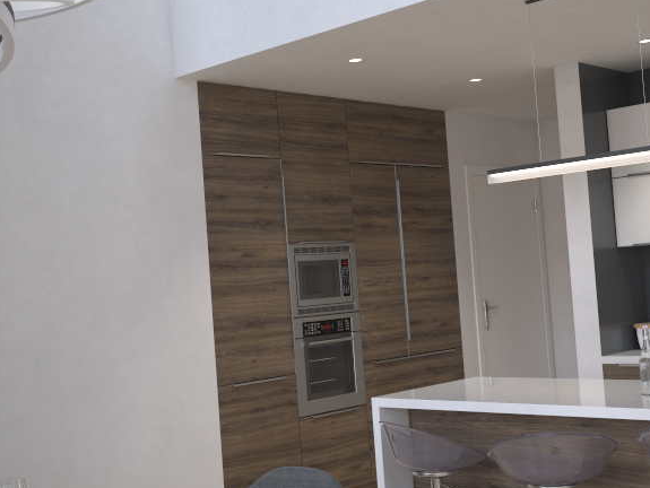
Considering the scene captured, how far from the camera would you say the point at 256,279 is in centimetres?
559

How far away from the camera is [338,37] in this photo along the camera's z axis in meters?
4.68

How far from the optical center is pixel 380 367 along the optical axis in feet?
20.7

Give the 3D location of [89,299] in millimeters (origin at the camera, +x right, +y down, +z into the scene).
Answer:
(-1131, 269, 4779)

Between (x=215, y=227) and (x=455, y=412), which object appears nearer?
(x=455, y=412)

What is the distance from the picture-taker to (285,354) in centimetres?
571

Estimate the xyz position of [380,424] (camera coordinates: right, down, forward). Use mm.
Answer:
(230, 752, 4189)

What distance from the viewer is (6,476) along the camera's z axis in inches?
173

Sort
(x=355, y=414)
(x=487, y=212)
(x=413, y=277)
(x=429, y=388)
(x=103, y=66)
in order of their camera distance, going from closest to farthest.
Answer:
(x=429, y=388)
(x=103, y=66)
(x=355, y=414)
(x=413, y=277)
(x=487, y=212)

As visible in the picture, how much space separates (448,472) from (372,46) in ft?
6.88

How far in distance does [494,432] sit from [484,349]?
2.97m

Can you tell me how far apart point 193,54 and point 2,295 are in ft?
5.26

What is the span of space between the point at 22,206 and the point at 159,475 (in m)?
1.52

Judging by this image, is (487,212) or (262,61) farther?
(487,212)

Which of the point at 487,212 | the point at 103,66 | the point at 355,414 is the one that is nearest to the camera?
the point at 103,66

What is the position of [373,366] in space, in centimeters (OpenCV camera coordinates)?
(30, 77, 627)

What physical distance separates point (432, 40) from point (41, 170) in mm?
1965

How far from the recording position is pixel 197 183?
5330 millimetres

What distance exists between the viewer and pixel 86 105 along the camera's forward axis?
4.85m

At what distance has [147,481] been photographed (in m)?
4.94

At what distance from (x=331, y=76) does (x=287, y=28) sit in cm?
88

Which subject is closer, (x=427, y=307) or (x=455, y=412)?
(x=455, y=412)

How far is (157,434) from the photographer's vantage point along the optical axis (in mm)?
5012
